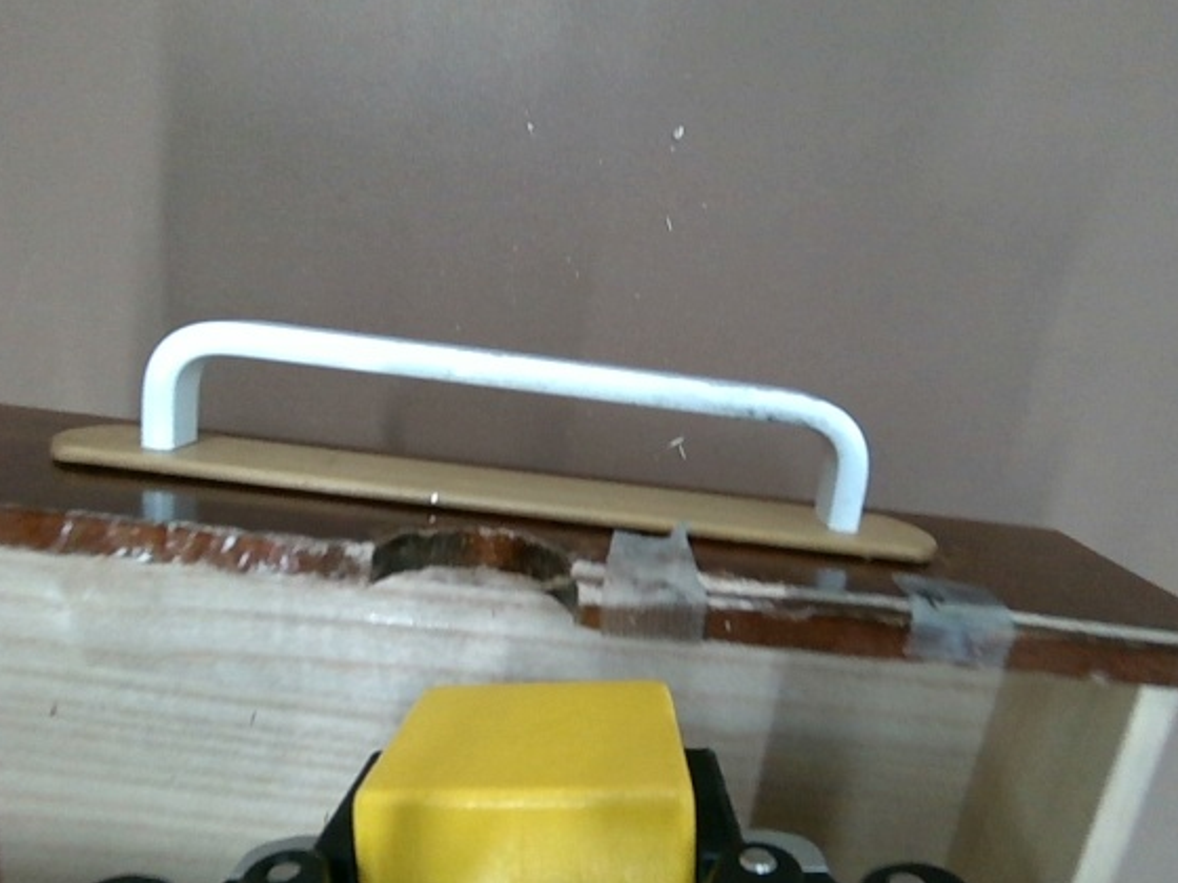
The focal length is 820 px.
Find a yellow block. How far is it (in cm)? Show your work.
Position in the image: (522, 814)
Edges: (356, 836), (693, 836)
Span in the image = 693 − 356 = 337 px
Physical span ≈ 4.9 cm
Depth = focal length × physical span / span in the image = 820 × 4.9 / 337 = 11.9 cm
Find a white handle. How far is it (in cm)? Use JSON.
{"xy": [173, 377], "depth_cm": 17.4}
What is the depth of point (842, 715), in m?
0.227
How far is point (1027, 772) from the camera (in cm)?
21.3
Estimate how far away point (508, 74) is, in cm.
29.1
